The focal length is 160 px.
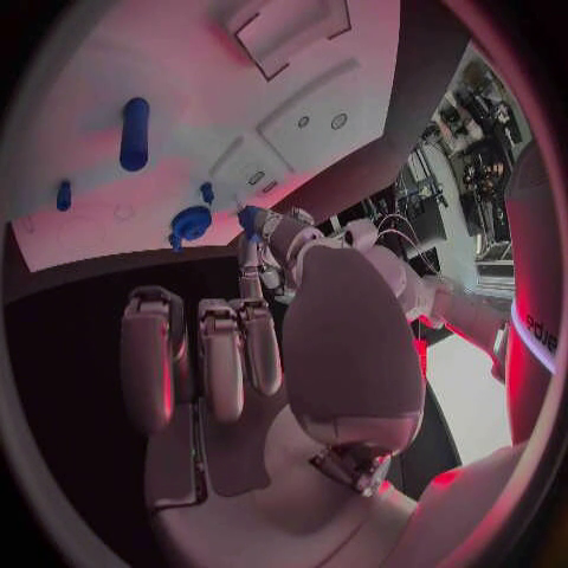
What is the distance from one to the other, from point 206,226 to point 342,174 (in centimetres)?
29.0

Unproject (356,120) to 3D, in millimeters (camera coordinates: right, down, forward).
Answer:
(99, -169, 149)

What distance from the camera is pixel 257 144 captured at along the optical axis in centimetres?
14.8

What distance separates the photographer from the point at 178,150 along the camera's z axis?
107 mm

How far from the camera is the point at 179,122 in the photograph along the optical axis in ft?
0.274

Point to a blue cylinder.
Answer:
(134,133)

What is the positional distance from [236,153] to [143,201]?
0.370 feet

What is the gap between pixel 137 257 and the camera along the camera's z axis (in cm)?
21.5

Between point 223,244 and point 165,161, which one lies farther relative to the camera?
point 223,244

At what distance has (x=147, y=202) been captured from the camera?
135 mm

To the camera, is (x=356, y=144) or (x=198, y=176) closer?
(x=198, y=176)

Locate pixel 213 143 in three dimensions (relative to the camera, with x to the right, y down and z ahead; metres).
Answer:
(-0.064, -0.108, 0.123)

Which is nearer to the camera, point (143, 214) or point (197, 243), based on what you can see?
point (143, 214)

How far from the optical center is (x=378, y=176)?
0.388 meters

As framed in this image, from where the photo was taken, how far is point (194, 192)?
172 mm

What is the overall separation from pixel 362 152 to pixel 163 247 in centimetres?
39.6

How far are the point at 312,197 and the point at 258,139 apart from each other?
244mm

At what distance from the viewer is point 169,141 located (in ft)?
0.306
